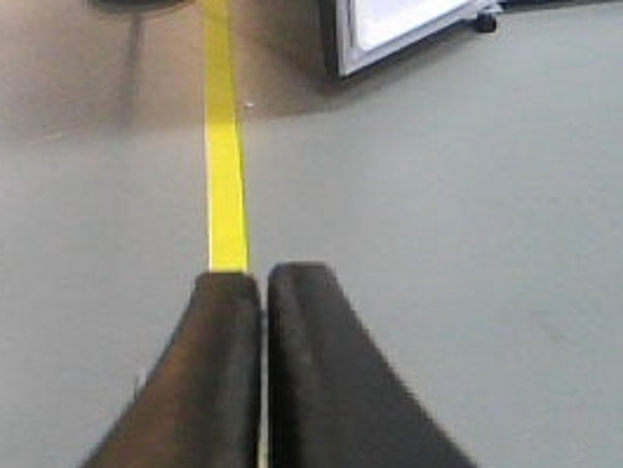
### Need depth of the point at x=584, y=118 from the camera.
around 71.9 in

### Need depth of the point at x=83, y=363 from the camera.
around 58.0 in

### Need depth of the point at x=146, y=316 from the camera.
around 60.4 in

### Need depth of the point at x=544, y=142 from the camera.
around 70.1 in

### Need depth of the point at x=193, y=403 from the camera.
around 3.6 in

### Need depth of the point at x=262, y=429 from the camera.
around 4.1 in

